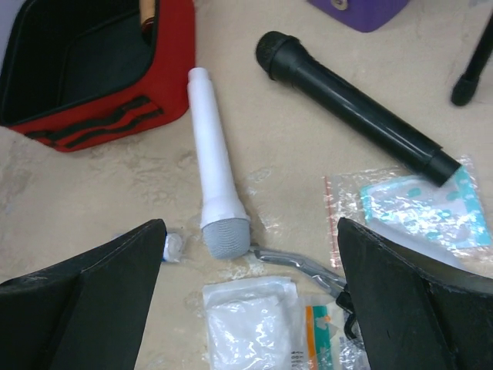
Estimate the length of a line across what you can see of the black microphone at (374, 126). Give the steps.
Real span ~ 22.8 cm
Endpoints: (259, 40), (446, 180)
Span in the image = sqrt((446 - 259)**2 + (180 - 40)**2) = 234 px
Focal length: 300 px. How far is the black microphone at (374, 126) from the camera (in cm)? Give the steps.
Distance = focal length * real span / span in the image = 300 * 22.8 / 234 = 29.2 cm
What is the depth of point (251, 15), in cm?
39.6
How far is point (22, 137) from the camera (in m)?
0.501
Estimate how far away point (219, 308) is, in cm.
29.0
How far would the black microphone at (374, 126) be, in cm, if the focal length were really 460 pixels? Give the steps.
Distance = focal length * real span / span in the image = 460 * 22.8 / 234 = 44.8 cm
